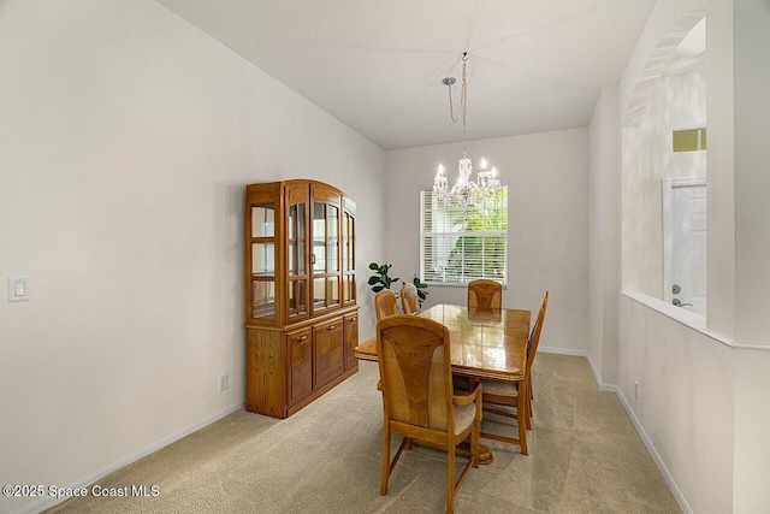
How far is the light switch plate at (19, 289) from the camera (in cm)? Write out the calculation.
Edges: (18, 277), (18, 301)
Real size ~ 12.3 cm
Size in pixels = 301 - 277 = 24 px
Focal length ~ 350 px
Distance = focal length * real size / size in pixels = 350 * 12.3 / 24 = 179.4 cm
